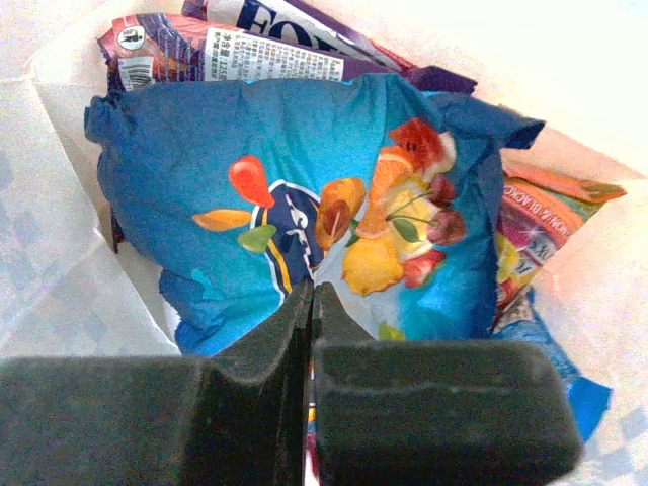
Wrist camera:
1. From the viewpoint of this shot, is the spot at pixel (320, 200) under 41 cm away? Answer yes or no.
yes
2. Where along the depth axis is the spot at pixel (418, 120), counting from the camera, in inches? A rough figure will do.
About 8 in.
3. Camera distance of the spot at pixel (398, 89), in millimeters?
It's roughly 196 mm from the lens.
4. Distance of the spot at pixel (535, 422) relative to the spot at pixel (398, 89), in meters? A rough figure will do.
Around 0.19 m, point to point.
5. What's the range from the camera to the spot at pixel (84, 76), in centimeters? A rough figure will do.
The depth is 24 cm.
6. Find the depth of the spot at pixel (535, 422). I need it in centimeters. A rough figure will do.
It's about 3 cm away.
